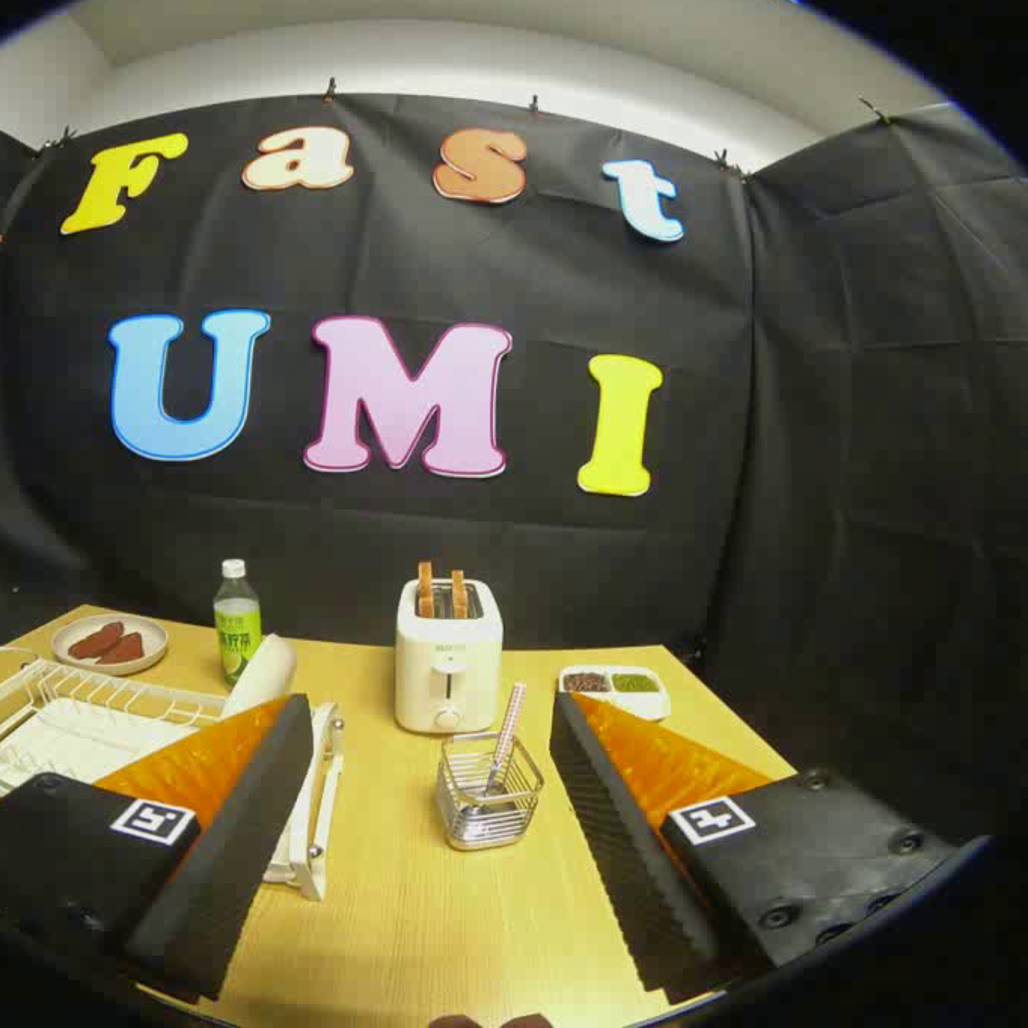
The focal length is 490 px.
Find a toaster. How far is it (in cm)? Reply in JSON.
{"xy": [448, 651], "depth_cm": 50.6}
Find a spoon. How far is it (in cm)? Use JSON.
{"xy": [505, 734], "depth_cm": 39.1}
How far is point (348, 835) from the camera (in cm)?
34.3
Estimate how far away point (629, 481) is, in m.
0.925
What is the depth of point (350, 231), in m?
0.788
